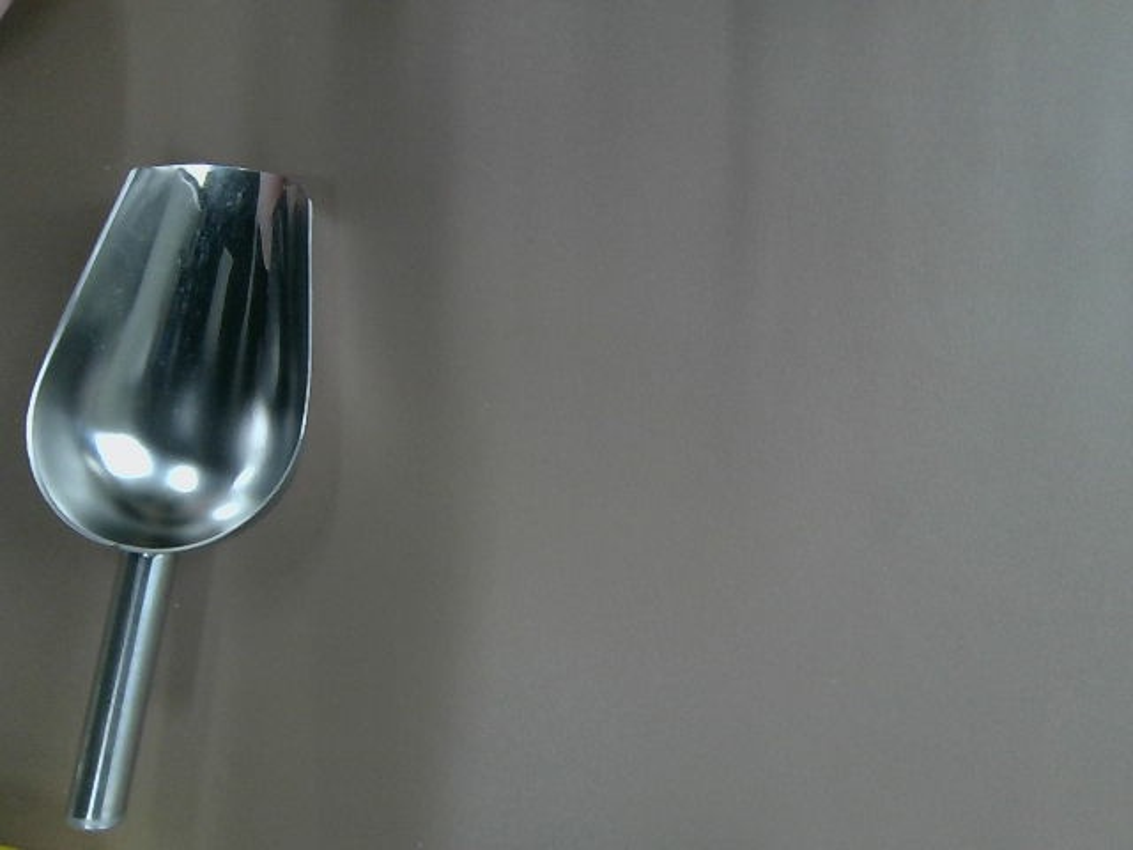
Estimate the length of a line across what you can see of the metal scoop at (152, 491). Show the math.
True size ≈ 7.8 cm
Endpoints: (27, 440), (240, 527)
Size in pixels = √((240 - 27)² + (527 - 440)²) = 230 px
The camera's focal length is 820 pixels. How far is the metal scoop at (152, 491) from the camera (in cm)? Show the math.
Depth = focal length × true size / size in pixels = 820 × 7.8 / 230 = 27.8 cm
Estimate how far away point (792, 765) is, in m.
0.319
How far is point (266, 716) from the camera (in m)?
0.327
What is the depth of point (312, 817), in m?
0.328
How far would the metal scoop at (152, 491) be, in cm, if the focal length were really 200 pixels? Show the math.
Depth = focal length × true size / size in pixels = 200 × 7.8 / 230 = 6.8 cm
